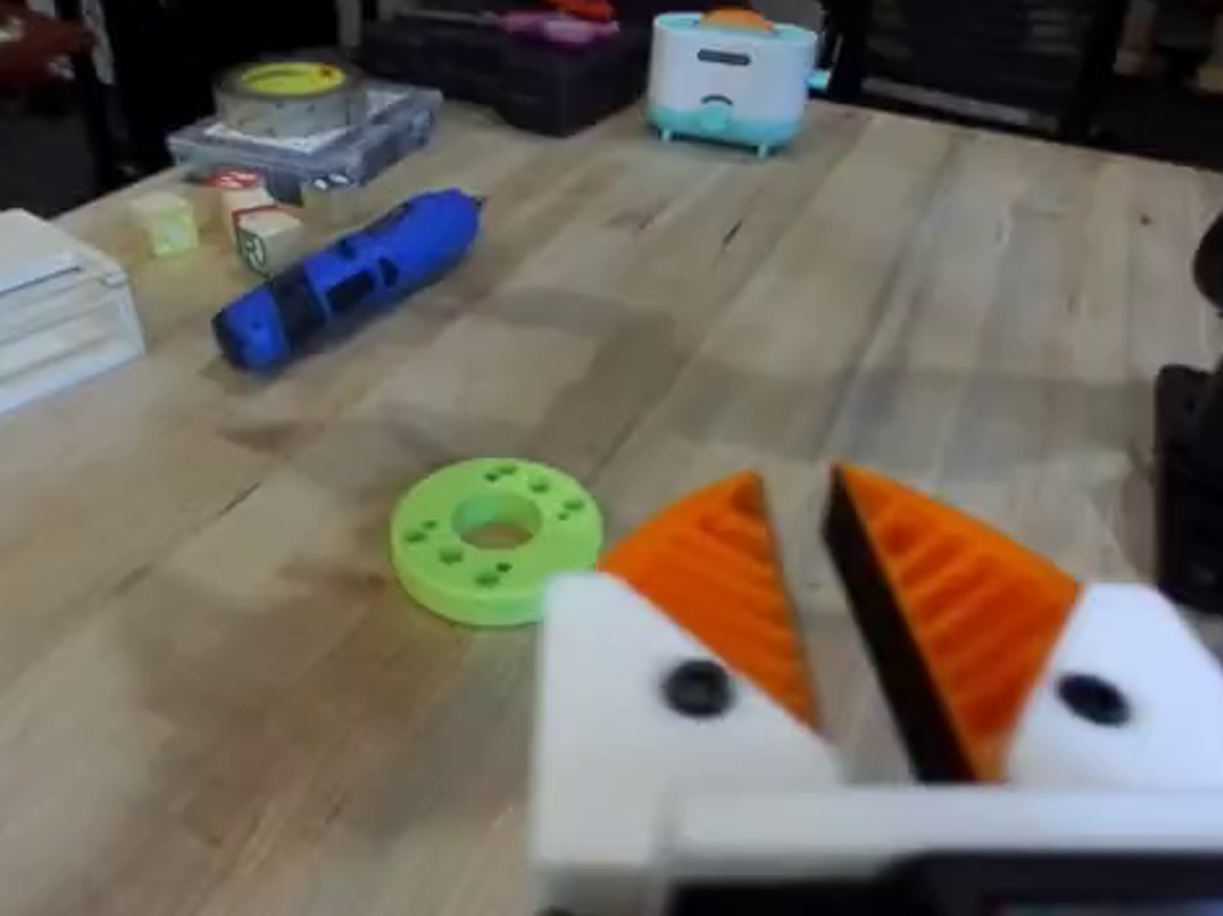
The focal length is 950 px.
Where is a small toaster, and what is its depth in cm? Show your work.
Position in the image: (735, 79)
Opposite edges: (649, 67), (808, 92)
Size in the image = √((808 - 649)² + (92 - 67)²) = 161 px
True size ≈ 13.2 cm
Depth = focal length × true size / size in the image = 950 × 13.2 / 161 = 77.9 cm
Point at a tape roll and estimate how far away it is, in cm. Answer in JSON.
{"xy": [287, 89], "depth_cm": 70.3}
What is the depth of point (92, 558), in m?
0.398
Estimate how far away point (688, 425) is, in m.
0.489
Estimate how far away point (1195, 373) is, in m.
0.529
